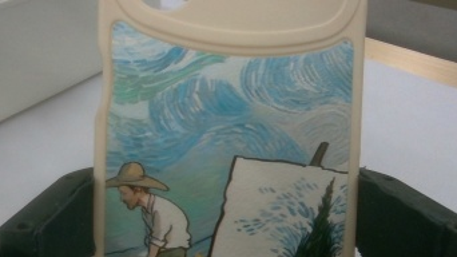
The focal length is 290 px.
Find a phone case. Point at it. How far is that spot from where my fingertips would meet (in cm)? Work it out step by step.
Where the fingertips would meet: at (220, 177), depth ≈ 11.2 cm
Phone case: at (227, 125), depth ≈ 7.6 cm
Ahead = object depth - fingertip depth = 7.6 - 11.2 = -3.6 cm
Right of the fingertips ≈ -0.1 cm
Down from the fingertips ≈ -1.6 cm
Straight-line distance = sqrt(ahead^2 + right^2 + down^2) = sqrt((-3.6)^2 + (-0.1)^2 + (-1.6)^2) = 3.9 cm
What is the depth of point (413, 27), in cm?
180.9
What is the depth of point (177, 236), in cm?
7.6
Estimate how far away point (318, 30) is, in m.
0.078
